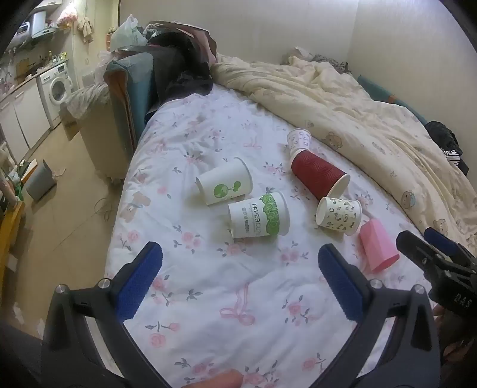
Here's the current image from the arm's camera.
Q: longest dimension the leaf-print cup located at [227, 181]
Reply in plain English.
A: It comes to about 0.088 meters.
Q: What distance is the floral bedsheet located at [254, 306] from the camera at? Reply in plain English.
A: 0.218 meters, roughly.
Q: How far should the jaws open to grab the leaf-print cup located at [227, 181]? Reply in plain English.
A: Something like 0.058 meters.
